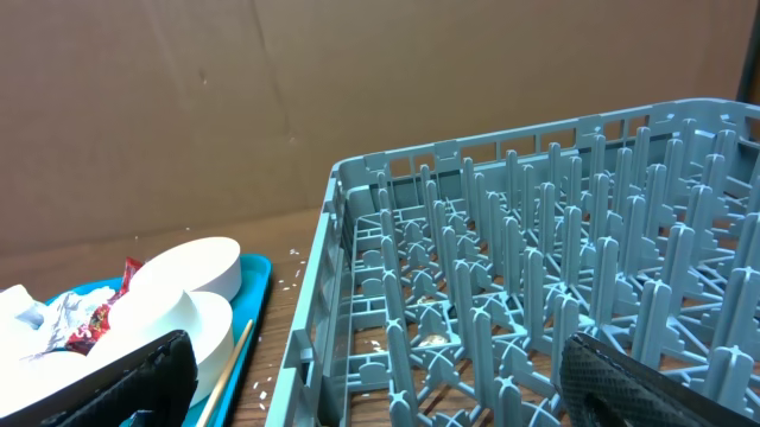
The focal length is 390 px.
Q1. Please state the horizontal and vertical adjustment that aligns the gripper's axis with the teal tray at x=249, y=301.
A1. Left by 14.1 cm; down by 19.4 cm.

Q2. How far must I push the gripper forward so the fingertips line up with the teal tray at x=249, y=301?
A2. 27.1 cm.

